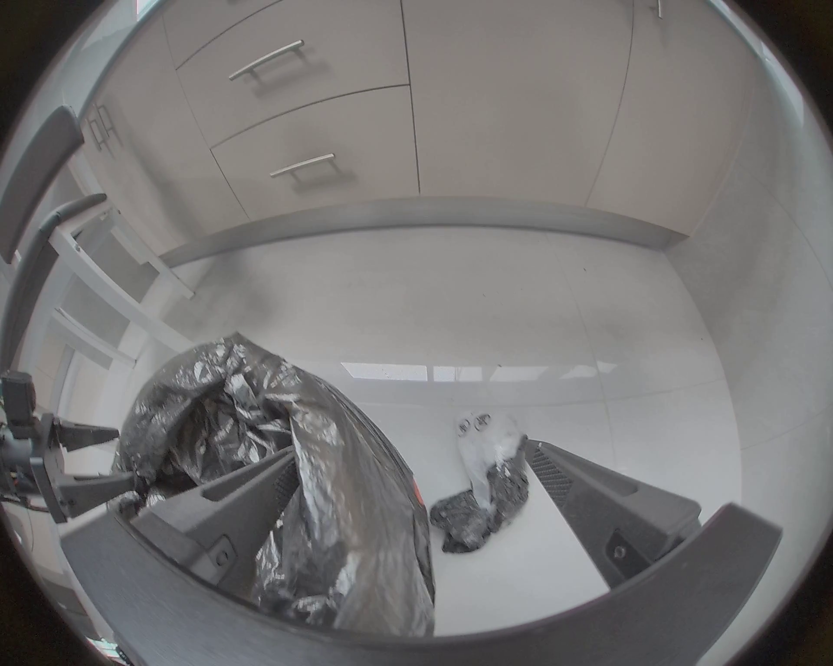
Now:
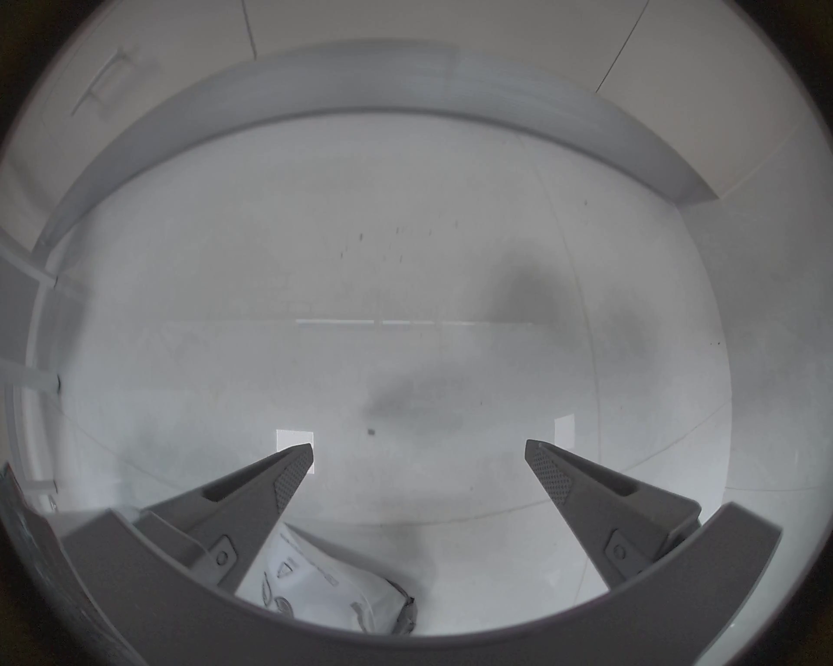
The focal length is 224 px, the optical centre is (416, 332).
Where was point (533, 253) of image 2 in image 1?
[555, 299]
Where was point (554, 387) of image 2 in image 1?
[571, 353]
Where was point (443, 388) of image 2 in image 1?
[524, 351]
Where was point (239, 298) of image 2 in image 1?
[432, 318]
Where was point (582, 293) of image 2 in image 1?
[582, 315]
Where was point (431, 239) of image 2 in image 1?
[511, 297]
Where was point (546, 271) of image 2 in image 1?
[562, 307]
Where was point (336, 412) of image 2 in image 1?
[484, 359]
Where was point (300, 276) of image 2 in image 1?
[460, 311]
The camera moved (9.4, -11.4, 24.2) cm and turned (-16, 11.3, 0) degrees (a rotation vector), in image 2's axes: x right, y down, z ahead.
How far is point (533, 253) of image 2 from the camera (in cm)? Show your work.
In image 1: (555, 299)
Lens distortion: too large to triangulate
Estimated depth ≈ 19.2 cm
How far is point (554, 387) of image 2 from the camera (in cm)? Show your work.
In image 1: (571, 353)
Lens distortion: too large to triangulate
Estimated depth ≈ 16.1 cm
